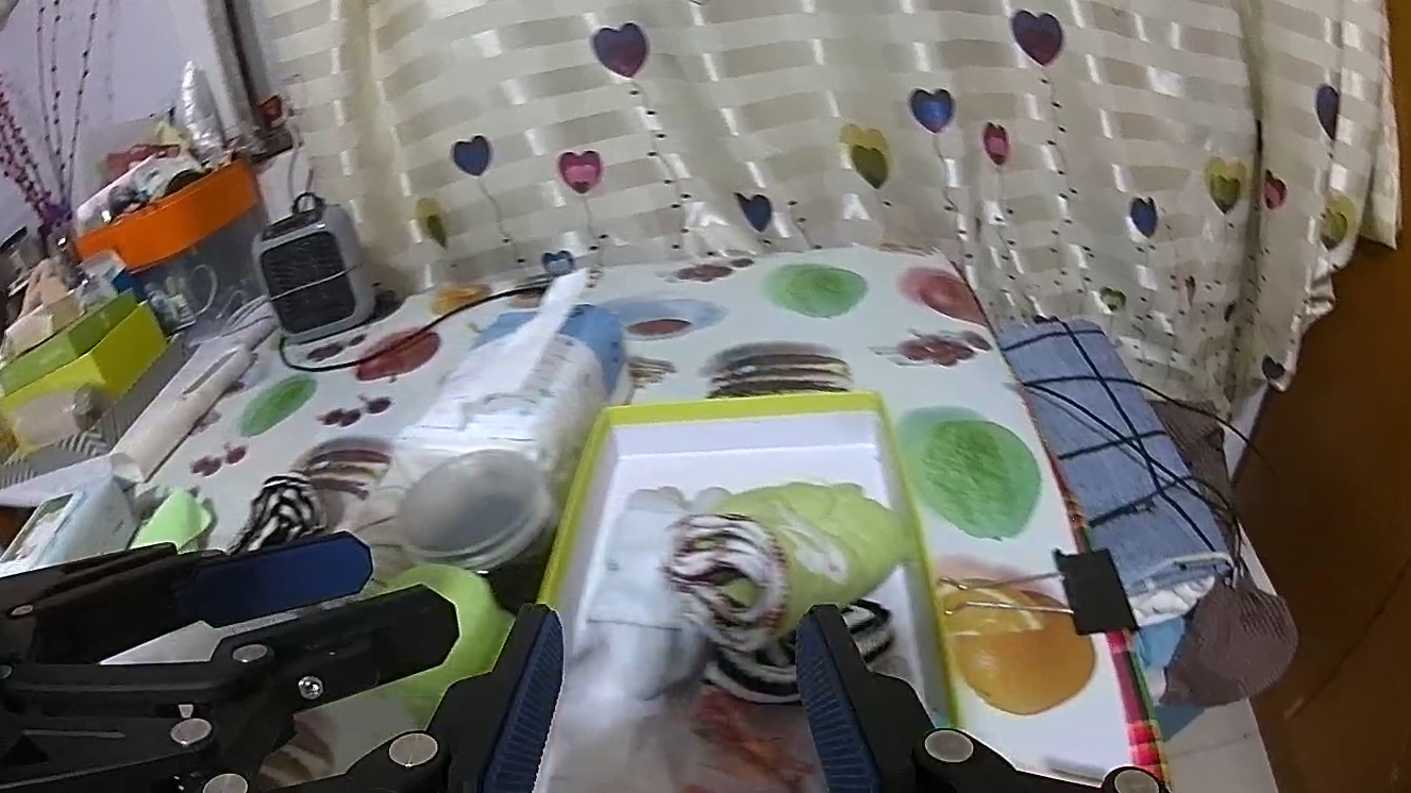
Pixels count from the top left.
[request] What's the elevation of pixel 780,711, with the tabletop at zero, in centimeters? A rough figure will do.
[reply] 3 cm
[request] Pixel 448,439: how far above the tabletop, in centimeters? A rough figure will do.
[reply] 6 cm
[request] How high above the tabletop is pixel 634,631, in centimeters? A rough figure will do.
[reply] 3 cm
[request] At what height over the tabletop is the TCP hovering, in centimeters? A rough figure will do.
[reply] 12 cm
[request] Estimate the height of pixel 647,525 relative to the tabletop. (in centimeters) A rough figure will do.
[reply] 5 cm
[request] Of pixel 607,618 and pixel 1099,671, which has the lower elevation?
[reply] pixel 1099,671
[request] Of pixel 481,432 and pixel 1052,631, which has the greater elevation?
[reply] pixel 481,432
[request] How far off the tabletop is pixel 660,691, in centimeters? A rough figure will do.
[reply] 3 cm
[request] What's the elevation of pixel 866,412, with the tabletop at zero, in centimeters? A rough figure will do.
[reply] 2 cm
